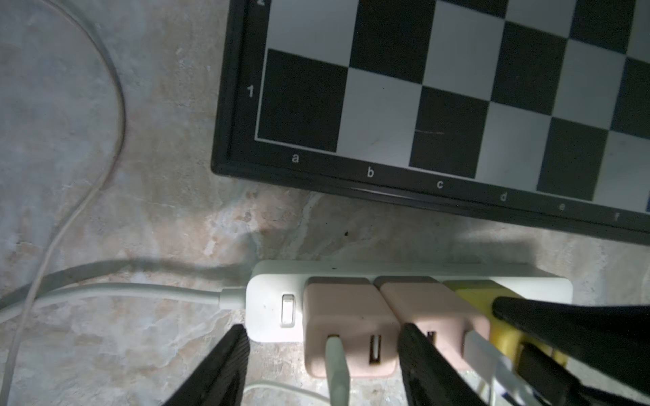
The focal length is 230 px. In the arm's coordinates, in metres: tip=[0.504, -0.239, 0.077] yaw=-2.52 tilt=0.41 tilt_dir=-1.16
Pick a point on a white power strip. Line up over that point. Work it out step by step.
White power strip: pixel (267, 309)
Going straight down, the gripper lands at: (321, 335)
Error right in the image ≈ -0.028 m
Error up in the image ≈ -0.006 m (measured parallel to the ground, though from here the point appears above the landing spot)
Image right, in the arm's axes = (cos(yaw), sin(yaw)) = (cos(-2.52), sin(-2.52)) = (-0.813, -0.582)
Image up, in the arm's axes = (-sin(yaw), cos(yaw)) = (0.582, -0.813)
Move = error right × image right + error up × image up = -0.028 × (-0.813, -0.582) + (-0.006) × (0.582, -0.813) = (0.019, 0.021) m
Goal = tip + move = (0.504, -0.239) + (0.019, 0.021) = (0.523, -0.218) m
Distance to move = √(0.019² + 0.021²) = 0.028 m
Lined up to begin with (within 0.02 m)? 0.028 ≥ 0.02, so no
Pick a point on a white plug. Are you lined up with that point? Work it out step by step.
White plug: pixel (336, 362)
Going straight down, the gripper lands at: (321, 335)
Error right in the image ≈ 0.004 m
Error up in the image ≈ -0.002 m
Image right, in the arm's axes = (cos(yaw), sin(yaw)) = (cos(-2.52), sin(-2.52)) = (-0.813, -0.582)
Image up, in the arm's axes = (-sin(yaw), cos(yaw)) = (0.582, -0.813)
Move = error right × image right + error up × image up = 0.004 × (-0.813, -0.582) + (-0.002) × (0.582, -0.813) = (-0.004, -0.001) m
Goal = tip + move = (0.504, -0.239) + (-0.004, -0.001) = (0.500, -0.240) m
Distance to move = √((-0.004)² + (-0.001)²) = 0.004 m
Lined up (within 0.02 m)? 0.004 < 0.02, so yes
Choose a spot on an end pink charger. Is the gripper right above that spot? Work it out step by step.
End pink charger: pixel (348, 316)
Going straight down, the gripper lands at: (321, 335)
Error right in the image ≈ 0.011 m
Error up in the image ≈ 0.008 m
Image right, in the arm's axes = (cos(yaw), sin(yaw)) = (cos(-2.52), sin(-2.52)) = (-0.813, -0.582)
Image up, in the arm's axes = (-sin(yaw), cos(yaw)) = (0.582, -0.813)
Move = error right × image right + error up × image up = 0.011 × (-0.813, -0.582) + 0.008 × (0.582, -0.813) = (-0.004, -0.013) m
Goal = tip + move = (0.504, -0.239) + (-0.004, -0.013) = (0.500, -0.252) m
Distance to move = √((-0.004)² + (-0.013)²) = 0.014 m
Lined up (within 0.02 m)? 0.014 < 0.02, so yes
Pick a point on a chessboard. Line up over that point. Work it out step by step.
Chessboard: pixel (457, 87)
Going straight down, the gripper lands at: (321, 335)
Error right in the image ≈ 0.075 m
Error up in the image ≈ 0.107 m
Image right, in the arm's axes = (cos(yaw), sin(yaw)) = (cos(-2.52), sin(-2.52)) = (-0.813, -0.582)
Image up, in the arm's axes = (-sin(yaw), cos(yaw)) = (0.582, -0.813)
Move = error right × image right + error up × image up = 0.075 × (-0.813, -0.582) + 0.107 × (0.582, -0.813) = (0.001, -0.131) m
Goal = tip + move = (0.504, -0.239) + (0.001, -0.131) = (0.505, -0.370) m
Distance to move = √(0.001² + (-0.131)²) = 0.131 m
Lined up to begin with (within 0.02 m)? 0.131 ≥ 0.02, so no
